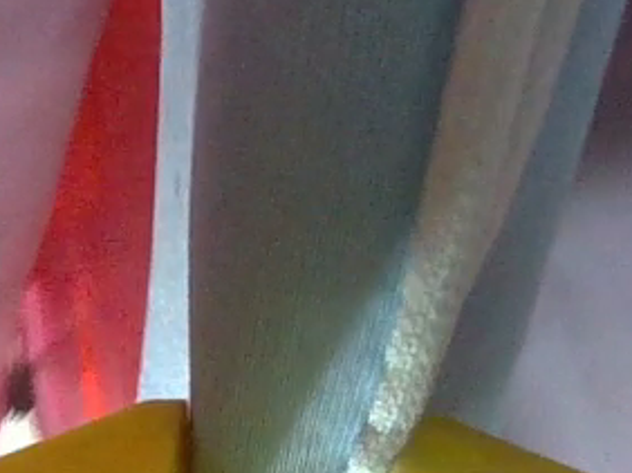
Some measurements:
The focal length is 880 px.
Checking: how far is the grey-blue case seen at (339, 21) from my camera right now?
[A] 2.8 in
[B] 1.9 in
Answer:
[A]
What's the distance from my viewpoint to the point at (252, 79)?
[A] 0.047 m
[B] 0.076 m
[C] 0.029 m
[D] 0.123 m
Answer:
[B]
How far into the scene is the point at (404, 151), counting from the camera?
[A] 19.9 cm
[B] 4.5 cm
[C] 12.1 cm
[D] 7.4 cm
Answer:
[D]
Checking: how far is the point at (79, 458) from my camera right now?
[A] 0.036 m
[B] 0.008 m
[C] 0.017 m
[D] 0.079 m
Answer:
[D]
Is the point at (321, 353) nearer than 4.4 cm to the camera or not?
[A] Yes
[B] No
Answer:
[B]
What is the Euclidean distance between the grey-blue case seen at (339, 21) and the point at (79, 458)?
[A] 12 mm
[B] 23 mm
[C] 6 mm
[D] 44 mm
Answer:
[D]
